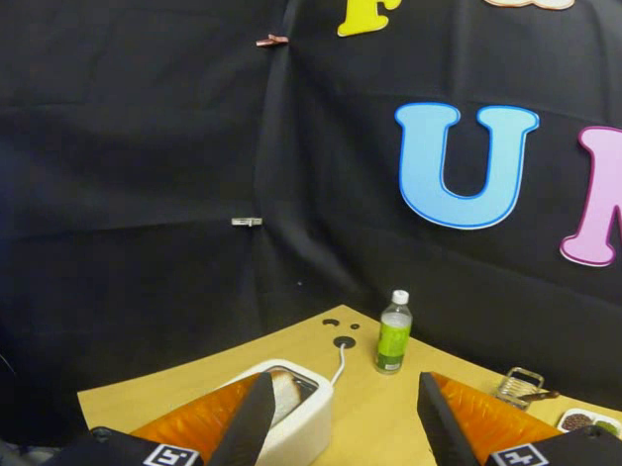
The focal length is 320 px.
Q: How far are the surface at (571,240) and the surface at (154,324) from each other?
A: 1.100 metres
Q: camera to the point at pixel (585,418) distance pls
A: 0.331 metres
Q: If you measured straight from the point at pixel (585,418) to the surface at (370,367) with a ruler, what would you get?
A: 0.470 metres
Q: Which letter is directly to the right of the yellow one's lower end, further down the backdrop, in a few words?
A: The blue letter U
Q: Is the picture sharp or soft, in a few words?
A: Slightly soft and grainy
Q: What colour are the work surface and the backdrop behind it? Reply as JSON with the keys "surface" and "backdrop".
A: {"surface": "light tan", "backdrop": "black"}
Q: camera to the surface at (244,36) distance pls
A: 0.895 metres
